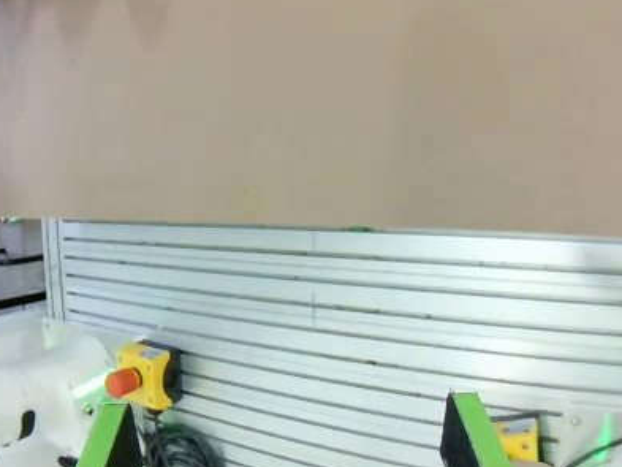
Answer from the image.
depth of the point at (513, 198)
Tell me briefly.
Approximately 414 millimeters.

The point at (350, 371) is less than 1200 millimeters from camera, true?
yes

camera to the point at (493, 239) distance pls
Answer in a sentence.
I'd say 560 millimeters.

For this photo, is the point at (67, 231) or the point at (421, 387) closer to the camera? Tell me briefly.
the point at (421, 387)

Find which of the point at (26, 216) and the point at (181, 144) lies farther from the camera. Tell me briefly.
The point at (26, 216), I'd say.

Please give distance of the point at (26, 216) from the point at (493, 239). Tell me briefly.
About 585 millimeters, straight-line.

